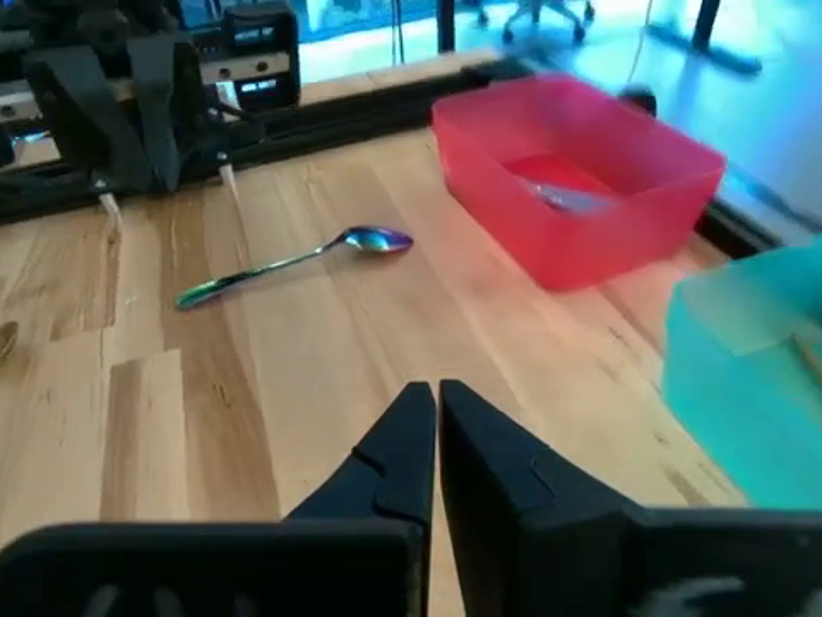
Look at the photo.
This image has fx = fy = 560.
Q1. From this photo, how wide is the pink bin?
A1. 20.0 centimetres

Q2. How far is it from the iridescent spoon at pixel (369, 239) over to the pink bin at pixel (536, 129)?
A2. 19.2 centimetres

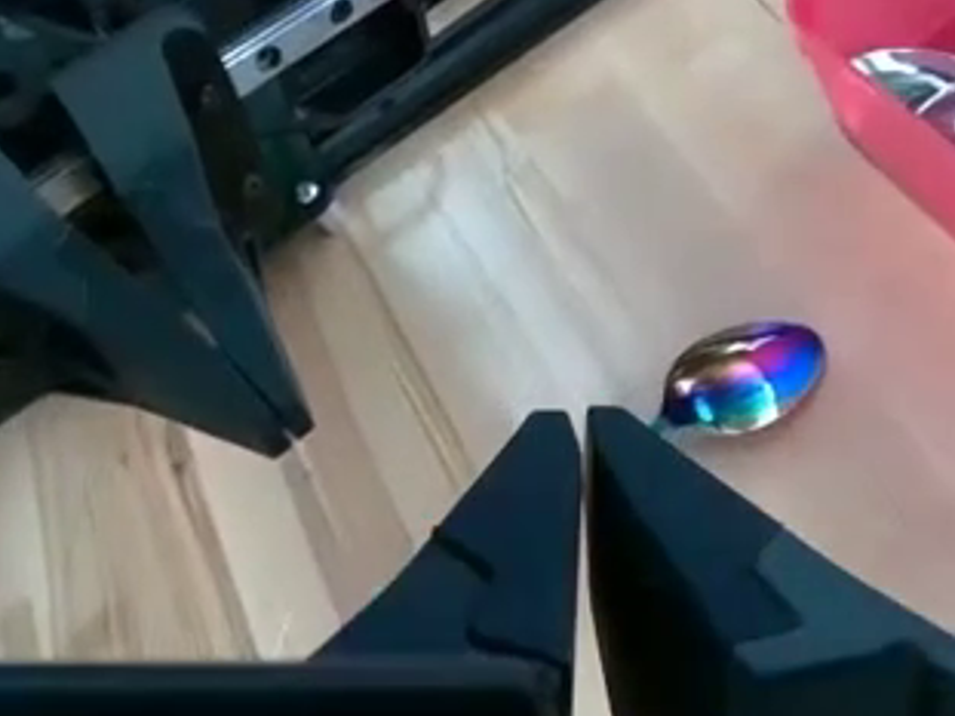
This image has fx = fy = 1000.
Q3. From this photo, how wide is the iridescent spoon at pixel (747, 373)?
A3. 3.3 centimetres

